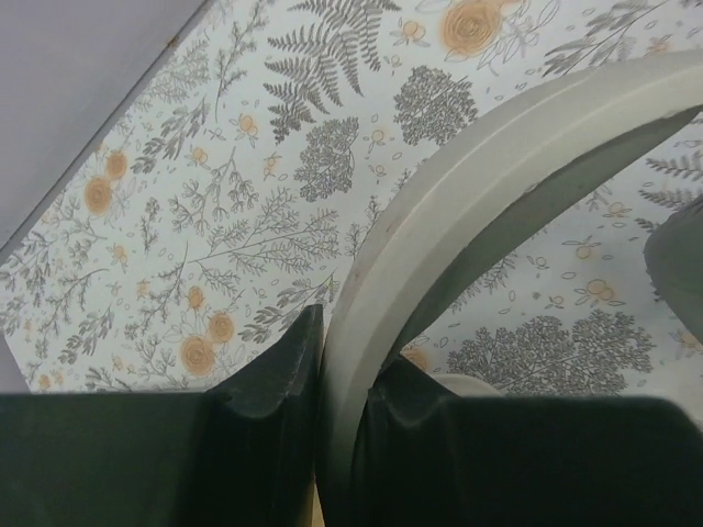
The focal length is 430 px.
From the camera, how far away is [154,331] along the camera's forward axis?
429mm

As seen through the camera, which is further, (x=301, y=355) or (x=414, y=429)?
(x=301, y=355)

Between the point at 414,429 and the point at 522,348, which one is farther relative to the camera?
the point at 522,348

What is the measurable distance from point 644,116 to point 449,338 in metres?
0.258

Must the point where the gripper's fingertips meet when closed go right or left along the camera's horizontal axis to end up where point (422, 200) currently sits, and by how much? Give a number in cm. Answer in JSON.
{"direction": "right", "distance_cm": 1.7}

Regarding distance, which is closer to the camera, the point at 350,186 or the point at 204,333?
the point at 350,186

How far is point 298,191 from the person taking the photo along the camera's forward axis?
36.1 centimetres

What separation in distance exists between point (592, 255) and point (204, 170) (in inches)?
12.75

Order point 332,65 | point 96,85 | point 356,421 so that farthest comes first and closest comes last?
1. point 96,85
2. point 332,65
3. point 356,421

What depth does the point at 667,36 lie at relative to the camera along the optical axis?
0.856 feet

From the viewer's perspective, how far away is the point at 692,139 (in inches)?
10.20

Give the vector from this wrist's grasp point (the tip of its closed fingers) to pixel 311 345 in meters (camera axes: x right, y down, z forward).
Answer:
(-0.006, 0.001, -0.042)

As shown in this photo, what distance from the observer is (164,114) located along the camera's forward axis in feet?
1.348

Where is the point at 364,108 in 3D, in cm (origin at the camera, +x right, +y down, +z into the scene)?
(1.7, -12.4, 33.6)

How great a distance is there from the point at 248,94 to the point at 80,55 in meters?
0.161

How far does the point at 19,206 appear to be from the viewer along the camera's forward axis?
1.610 feet

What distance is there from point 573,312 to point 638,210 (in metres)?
0.076

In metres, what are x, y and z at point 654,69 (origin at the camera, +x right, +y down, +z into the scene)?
(0.058, -0.037, 0.079)

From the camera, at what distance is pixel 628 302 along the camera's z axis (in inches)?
10.86

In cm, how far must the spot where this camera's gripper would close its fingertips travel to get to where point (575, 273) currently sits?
20.9

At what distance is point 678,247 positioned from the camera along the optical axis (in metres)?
0.137

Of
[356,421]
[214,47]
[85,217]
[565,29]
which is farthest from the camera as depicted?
[85,217]

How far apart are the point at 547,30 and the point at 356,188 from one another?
169 millimetres

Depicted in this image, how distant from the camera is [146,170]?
42.2cm

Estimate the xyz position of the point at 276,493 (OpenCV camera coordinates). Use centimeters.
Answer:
(-0.9, 3.2, 6.1)

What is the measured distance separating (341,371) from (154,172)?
0.394 meters

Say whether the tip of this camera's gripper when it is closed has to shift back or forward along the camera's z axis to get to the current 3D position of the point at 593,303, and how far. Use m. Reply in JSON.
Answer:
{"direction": "forward", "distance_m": 0.134}
